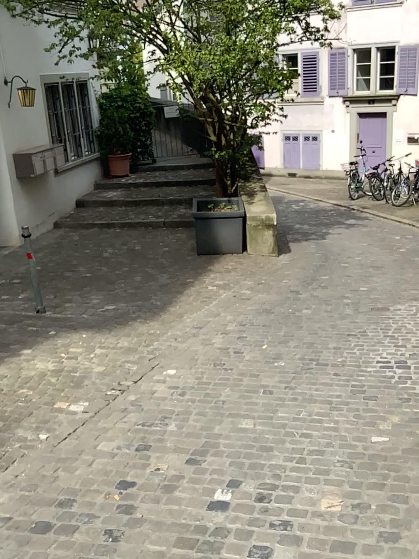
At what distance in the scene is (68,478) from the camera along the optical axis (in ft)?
11.0

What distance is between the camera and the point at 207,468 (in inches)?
134

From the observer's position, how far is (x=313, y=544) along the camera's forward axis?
269 centimetres

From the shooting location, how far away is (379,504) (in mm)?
2952

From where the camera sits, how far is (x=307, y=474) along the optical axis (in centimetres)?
327

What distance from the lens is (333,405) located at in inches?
162

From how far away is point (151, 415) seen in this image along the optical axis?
13.5 ft

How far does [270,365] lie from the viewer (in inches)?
193

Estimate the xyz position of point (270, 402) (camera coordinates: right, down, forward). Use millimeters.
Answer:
(369, 741, 4221)

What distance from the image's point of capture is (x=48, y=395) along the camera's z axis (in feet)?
14.7
